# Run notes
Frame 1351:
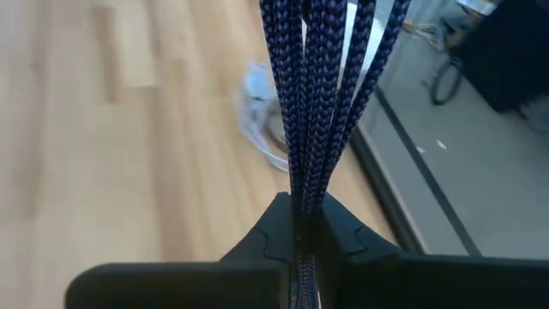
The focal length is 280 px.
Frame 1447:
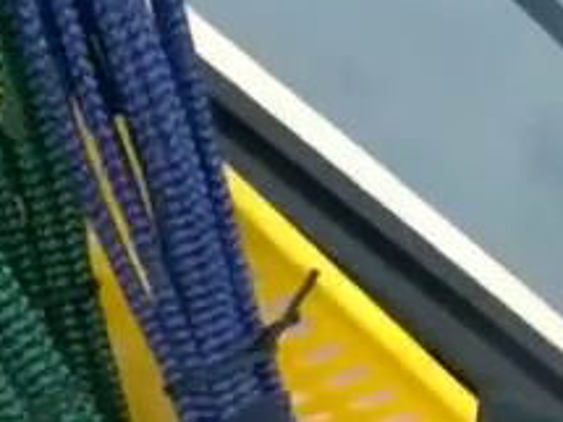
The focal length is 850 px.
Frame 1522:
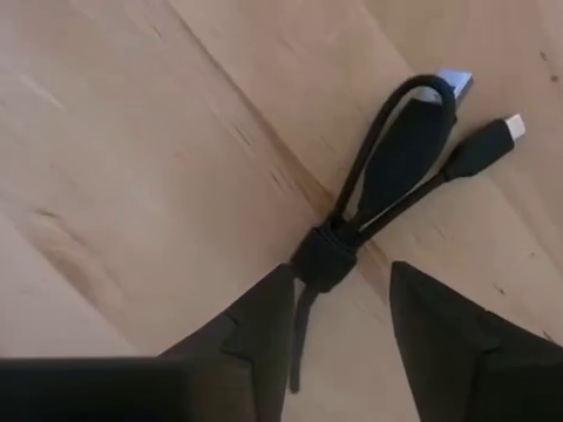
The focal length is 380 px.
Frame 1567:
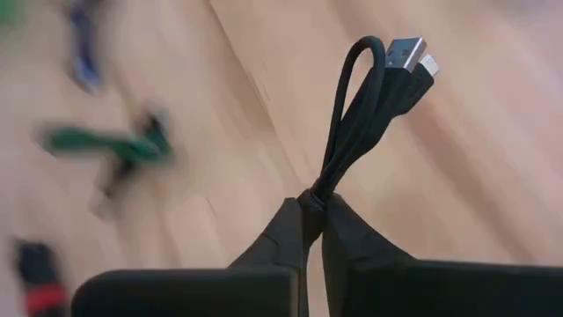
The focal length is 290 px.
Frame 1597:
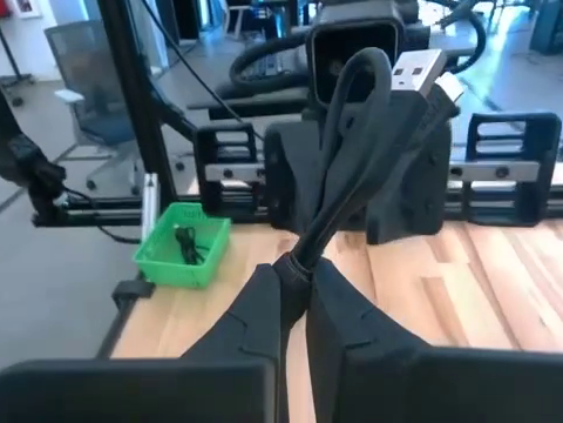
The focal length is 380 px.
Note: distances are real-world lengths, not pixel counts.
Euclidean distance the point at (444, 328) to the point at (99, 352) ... 0.4 m
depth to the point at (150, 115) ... 0.6 m
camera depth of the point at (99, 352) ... 0.5 m
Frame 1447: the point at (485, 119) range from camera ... 1.4 m
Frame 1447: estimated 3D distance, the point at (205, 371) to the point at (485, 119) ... 1.3 m
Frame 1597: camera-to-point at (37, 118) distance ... 3.9 m
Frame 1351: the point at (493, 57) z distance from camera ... 1.9 m
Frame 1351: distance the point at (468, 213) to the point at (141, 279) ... 1.8 m
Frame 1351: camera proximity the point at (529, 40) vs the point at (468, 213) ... The point at (468, 213)
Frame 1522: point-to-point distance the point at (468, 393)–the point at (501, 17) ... 0.1 m
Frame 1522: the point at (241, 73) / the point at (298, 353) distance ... 0.1 m
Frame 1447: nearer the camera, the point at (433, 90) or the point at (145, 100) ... The point at (145, 100)
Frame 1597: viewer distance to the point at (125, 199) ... 0.7 m
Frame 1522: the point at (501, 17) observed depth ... 0.1 m
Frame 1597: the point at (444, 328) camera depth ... 0.5 m
